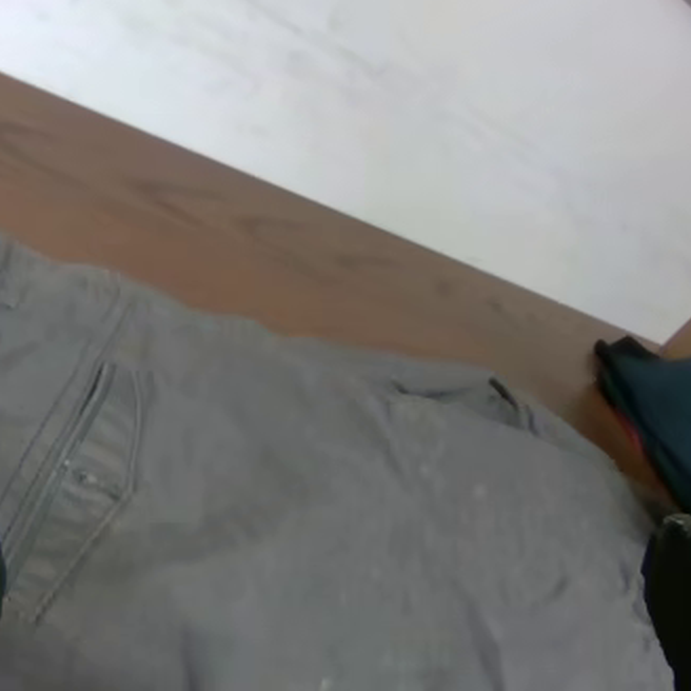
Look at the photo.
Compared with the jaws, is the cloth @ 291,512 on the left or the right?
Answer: Left.
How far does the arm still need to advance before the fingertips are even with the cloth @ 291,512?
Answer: ~19.1 cm.
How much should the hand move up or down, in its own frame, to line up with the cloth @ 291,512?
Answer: 16.6 cm down.
